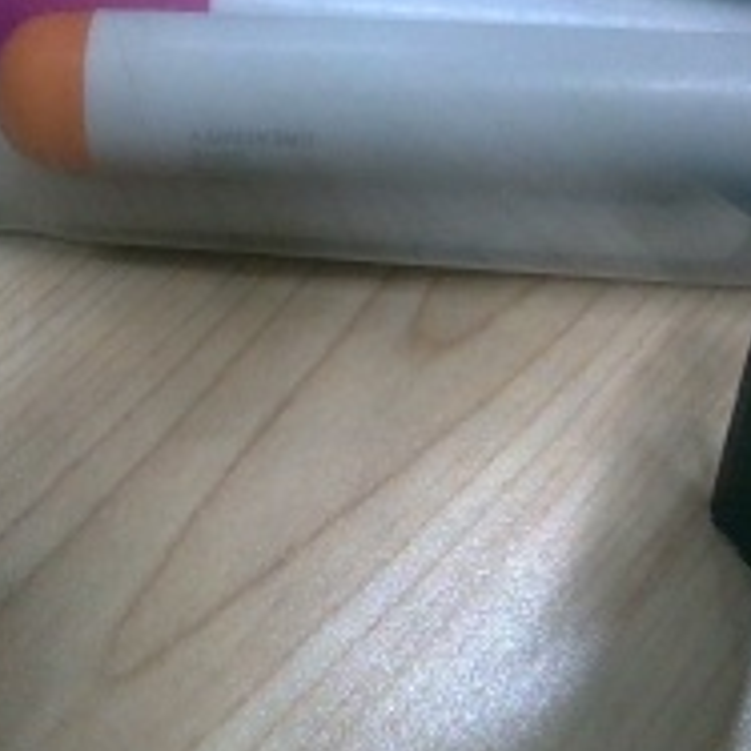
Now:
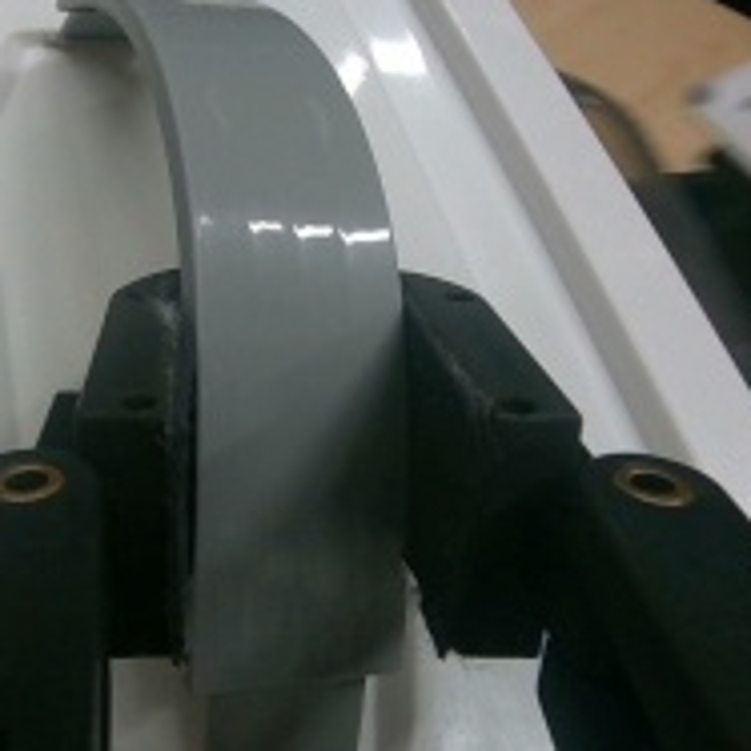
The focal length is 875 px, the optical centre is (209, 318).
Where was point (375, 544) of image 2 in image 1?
moved
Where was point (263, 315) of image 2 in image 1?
out of view
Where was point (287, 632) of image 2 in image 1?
out of view
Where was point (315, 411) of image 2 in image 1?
out of view
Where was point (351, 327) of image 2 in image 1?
out of view
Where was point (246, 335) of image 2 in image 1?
out of view
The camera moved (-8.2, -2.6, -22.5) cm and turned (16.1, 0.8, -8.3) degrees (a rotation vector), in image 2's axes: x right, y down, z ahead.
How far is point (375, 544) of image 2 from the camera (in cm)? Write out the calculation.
In image 1: it moved, so can't triangulate
Depth by eye ≈ 9.0 cm
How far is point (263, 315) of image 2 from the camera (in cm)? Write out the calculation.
In image 1: out of view, so can't triangulate
Depth by eye ≈ 8.8 cm
